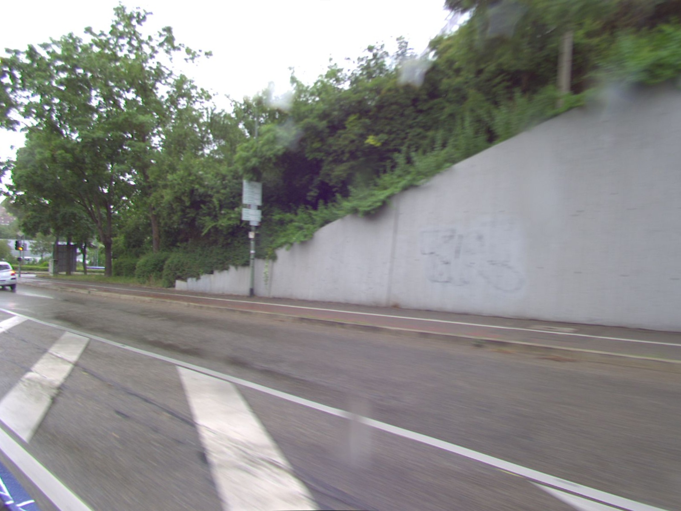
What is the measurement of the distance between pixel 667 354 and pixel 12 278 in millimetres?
26198

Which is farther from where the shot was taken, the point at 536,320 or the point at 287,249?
the point at 287,249

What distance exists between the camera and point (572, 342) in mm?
8595

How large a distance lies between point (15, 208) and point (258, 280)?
2616 centimetres

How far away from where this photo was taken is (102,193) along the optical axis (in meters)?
27.8

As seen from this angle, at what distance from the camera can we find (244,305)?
1329cm

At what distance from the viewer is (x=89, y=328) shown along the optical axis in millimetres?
9707

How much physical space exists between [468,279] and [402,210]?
8.55 ft

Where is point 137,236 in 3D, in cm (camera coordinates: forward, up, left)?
(3074, 136, 1493)

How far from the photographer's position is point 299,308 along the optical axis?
12409 mm

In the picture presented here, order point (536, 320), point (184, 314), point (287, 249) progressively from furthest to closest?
point (287, 249)
point (184, 314)
point (536, 320)

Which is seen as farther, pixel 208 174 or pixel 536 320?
pixel 208 174

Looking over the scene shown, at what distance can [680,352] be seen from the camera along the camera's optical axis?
749 centimetres

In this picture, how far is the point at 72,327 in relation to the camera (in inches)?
385

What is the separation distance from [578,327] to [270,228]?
10184 millimetres

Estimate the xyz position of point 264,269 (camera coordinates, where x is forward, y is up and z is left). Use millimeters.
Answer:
(15021, -484, 2685)

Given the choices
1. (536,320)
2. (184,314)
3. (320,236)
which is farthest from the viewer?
(320,236)

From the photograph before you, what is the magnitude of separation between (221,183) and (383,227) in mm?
7461

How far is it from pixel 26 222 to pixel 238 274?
24.9 m

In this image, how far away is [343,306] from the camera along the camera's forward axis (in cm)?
1246

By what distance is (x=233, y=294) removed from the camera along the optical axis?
52.8ft

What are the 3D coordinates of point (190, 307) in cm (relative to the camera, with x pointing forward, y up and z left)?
(1310, -157, 470)

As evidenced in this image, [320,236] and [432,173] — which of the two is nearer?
[432,173]
